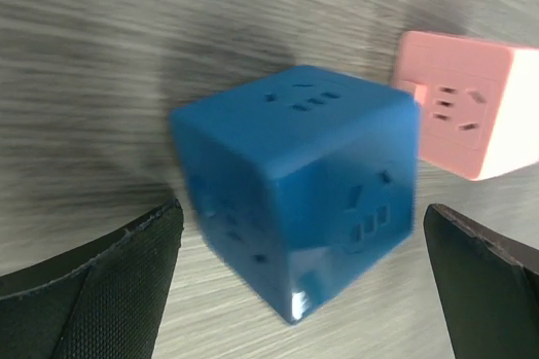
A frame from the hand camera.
To grasp the blue plastic cube near (297, 156), the gripper must open about 0.079 metres.
Of the pink cube near (490, 97) and the blue plastic cube near (297, 156), the one in front from the camera's view is the blue plastic cube.
Taking depth into account, the pink cube near (490, 97) and the blue plastic cube near (297, 156) are 0.110 metres apart.
